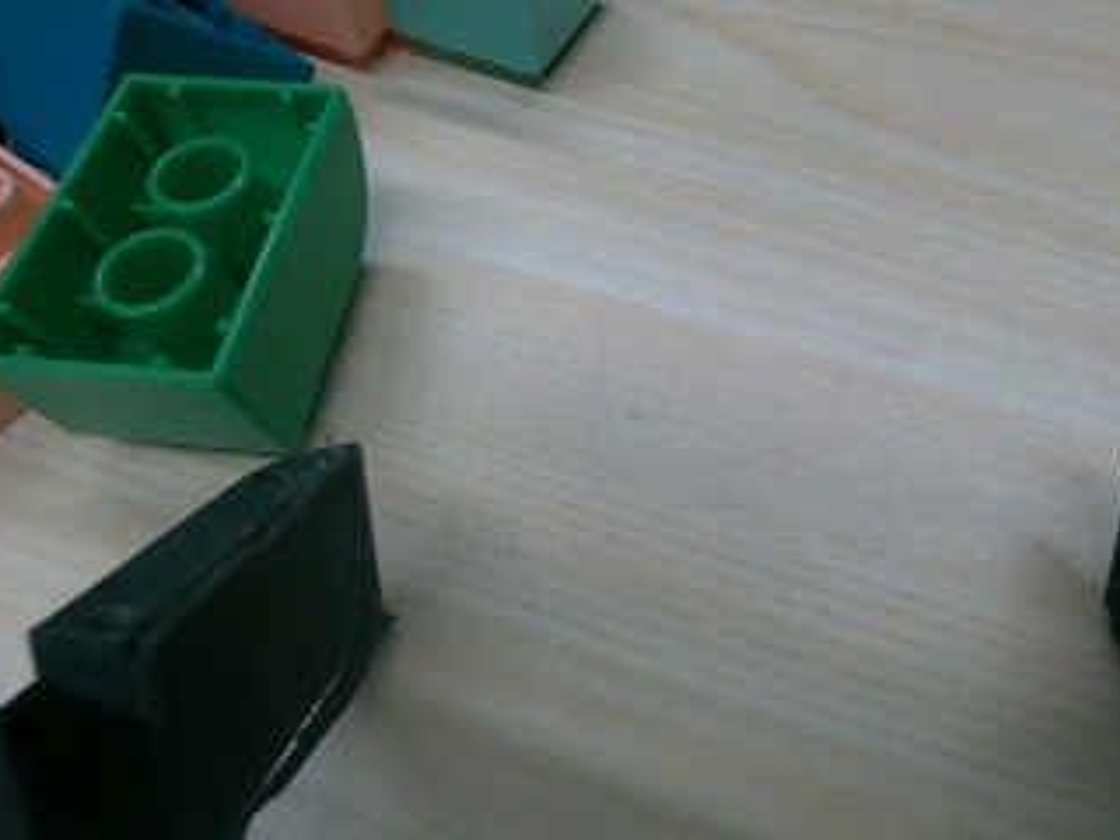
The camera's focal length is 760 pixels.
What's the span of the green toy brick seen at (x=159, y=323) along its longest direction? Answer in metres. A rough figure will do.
0.05 m.
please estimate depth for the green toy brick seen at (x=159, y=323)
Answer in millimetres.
92 mm.
